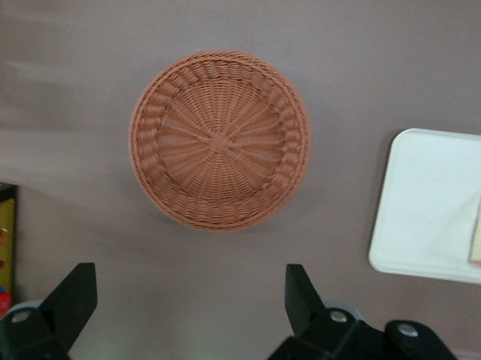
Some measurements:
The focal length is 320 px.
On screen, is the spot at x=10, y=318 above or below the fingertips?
below
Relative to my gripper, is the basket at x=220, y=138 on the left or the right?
right
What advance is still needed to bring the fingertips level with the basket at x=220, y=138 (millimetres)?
about 404 mm
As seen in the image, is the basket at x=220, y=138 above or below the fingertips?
above
